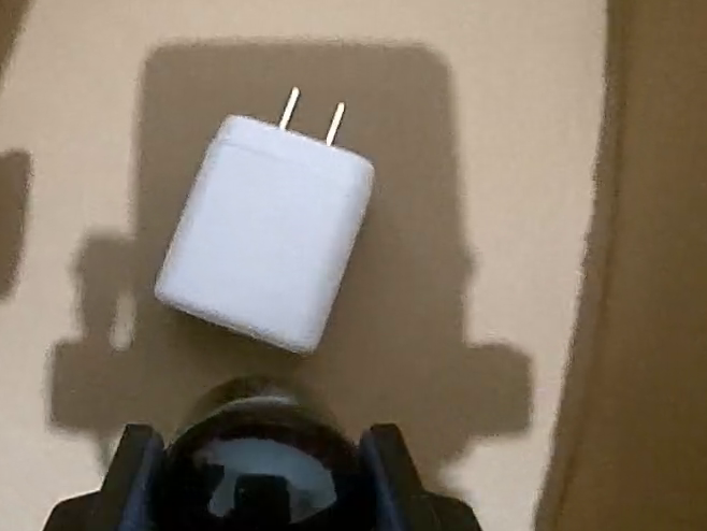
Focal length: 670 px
Along the viewing direction, how far away is the white plug adapter at column 272, row 218?
Answer:
Approximately 15.7 centimetres
Exceeds 6 centimetres in width: the white plug adapter at column 272, row 218?
Answer:
No
